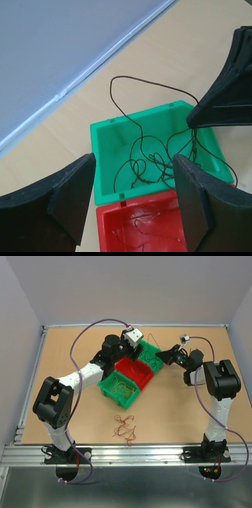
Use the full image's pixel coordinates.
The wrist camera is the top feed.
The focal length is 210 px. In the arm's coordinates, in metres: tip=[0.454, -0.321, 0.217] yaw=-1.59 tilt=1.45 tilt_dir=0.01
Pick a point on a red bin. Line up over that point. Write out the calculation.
Red bin: pixel (129, 235)
Where the gripper would land: (158, 202)
Offset right in the image ≈ -0.049 m
Offset up in the image ≈ -0.029 m
Image right, in the arm's axes = (cos(yaw), sin(yaw)) = (cos(-1.59), sin(-1.59)) = (-0.019, -1.000)
Image up, in the arm's axes = (-sin(yaw), cos(yaw)) = (1.000, -0.019)
Move = offset right * image right + offset up * image up = -0.049 * (-0.019, -1.000) + (-0.029) * (1.000, -0.019) = (-0.028, 0.050) m
Target = tip + move = (0.454, -0.321) + (-0.028, 0.050) = (0.426, -0.271) m
Distance to move = sqrt((-0.028)^2 + 0.050^2) = 0.057 m
Lined up to begin with (within 0.02 m)? 0.057 >= 0.02, so no
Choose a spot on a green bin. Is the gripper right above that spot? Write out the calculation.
Green bin: pixel (102, 147)
Where the gripper would land: (158, 202)
Offset right in the image ≈ -0.080 m
Offset up in the image ≈ 0.083 m
Image right, in the arm's axes = (cos(yaw), sin(yaw)) = (cos(-1.59), sin(-1.59)) = (-0.019, -1.000)
Image up, in the arm's axes = (-sin(yaw), cos(yaw)) = (1.000, -0.019)
Move = offset right * image right + offset up * image up = -0.080 * (-0.019, -1.000) + 0.083 * (1.000, -0.019) = (0.085, 0.078) m
Target = tip + move = (0.454, -0.321) + (0.085, 0.078) = (0.539, -0.243) m
Distance to move = sqrt(0.085^2 + 0.078^2) = 0.115 m
Lined up (within 0.02 m)? 0.115 >= 0.02, so no
